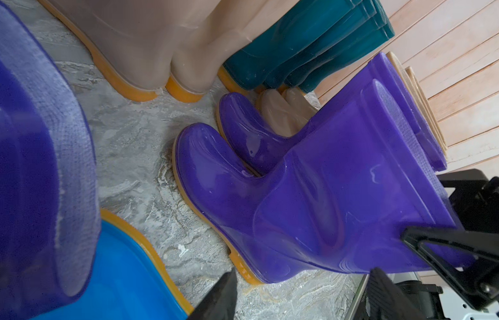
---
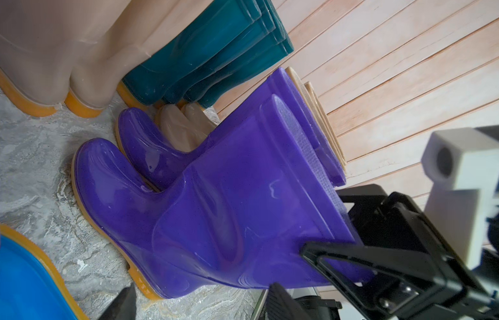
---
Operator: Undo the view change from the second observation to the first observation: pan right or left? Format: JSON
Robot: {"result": "right"}
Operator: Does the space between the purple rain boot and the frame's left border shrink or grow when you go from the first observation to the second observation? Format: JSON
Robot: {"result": "shrink"}
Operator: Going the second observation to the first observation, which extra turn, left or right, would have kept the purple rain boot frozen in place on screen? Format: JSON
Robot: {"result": "right"}
